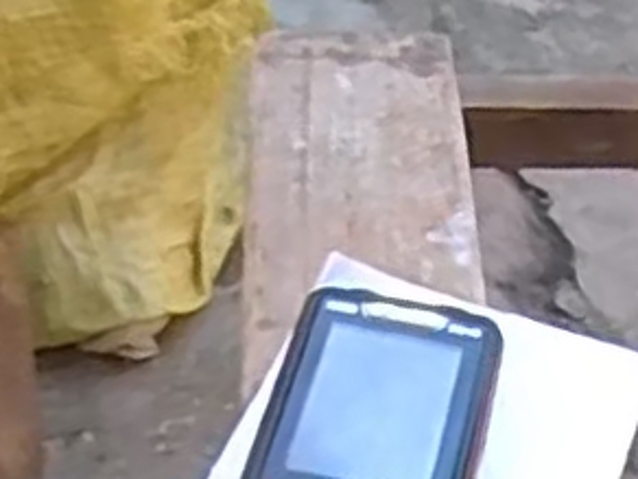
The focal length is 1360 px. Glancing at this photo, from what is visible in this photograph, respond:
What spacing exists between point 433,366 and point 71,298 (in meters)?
0.584

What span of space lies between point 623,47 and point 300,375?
85.3cm

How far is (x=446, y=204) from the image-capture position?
17.43 inches

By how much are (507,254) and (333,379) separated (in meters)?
0.645

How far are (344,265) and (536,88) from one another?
130 millimetres

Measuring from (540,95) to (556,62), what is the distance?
2.153ft

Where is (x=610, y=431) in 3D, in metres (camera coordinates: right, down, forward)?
(0.082, 0.054, 0.379)

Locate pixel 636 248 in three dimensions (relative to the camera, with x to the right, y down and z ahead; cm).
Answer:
(23.9, 0.7, 100.9)

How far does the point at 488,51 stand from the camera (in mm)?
1155

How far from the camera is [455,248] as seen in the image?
0.429m

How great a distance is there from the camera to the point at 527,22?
1175 millimetres

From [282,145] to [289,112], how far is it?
18mm

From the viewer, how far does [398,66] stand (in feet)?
1.609

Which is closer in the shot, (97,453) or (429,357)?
(429,357)

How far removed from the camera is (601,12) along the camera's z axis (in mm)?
1192

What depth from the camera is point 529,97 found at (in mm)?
498

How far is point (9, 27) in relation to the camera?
793mm

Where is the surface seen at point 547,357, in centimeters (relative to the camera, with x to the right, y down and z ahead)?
(6.7, 3.5, 39.5)

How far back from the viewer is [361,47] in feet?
1.636

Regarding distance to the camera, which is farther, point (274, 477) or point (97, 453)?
point (97, 453)
